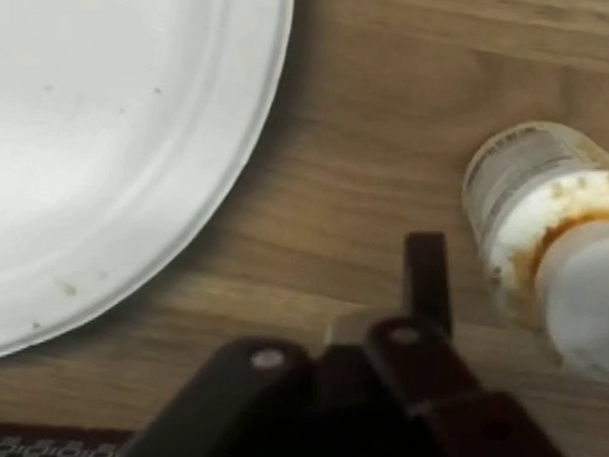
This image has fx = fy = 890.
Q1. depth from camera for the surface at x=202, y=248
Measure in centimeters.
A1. 25.8 centimeters.

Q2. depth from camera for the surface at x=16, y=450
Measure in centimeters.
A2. 25.5 centimeters.

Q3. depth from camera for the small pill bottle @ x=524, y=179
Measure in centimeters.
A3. 17.8 centimeters.

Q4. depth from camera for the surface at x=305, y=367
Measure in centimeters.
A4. 12.0 centimeters.

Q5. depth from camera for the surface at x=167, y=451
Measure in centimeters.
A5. 10.4 centimeters.

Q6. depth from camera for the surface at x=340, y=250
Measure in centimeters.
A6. 25.4 centimeters.

